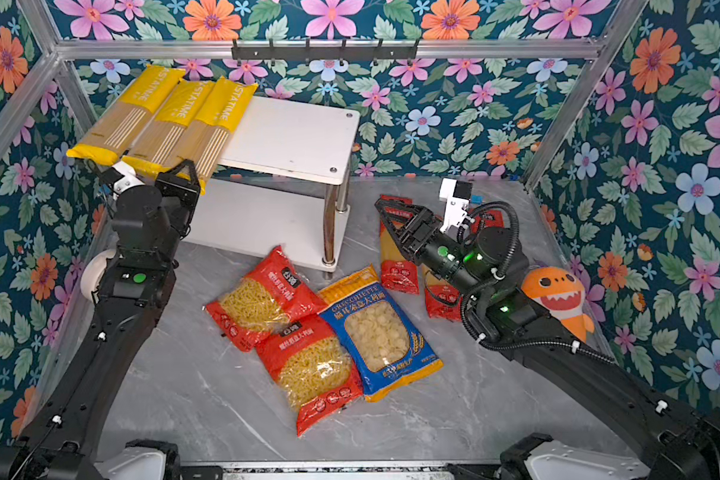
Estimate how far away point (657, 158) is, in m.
0.835
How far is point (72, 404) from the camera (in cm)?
43.6
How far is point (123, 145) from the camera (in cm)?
78.9
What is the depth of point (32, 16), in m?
0.882
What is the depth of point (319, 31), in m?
0.936
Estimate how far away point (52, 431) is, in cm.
41.4
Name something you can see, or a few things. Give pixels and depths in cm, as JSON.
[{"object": "black hook rail", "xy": [408, 53], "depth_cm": 93.7}]
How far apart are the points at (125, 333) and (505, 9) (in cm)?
92.8
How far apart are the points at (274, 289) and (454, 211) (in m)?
0.431
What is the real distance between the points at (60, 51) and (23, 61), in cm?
8.7
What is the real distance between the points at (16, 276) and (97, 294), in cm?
46.6
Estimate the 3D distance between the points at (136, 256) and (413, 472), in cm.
62.1
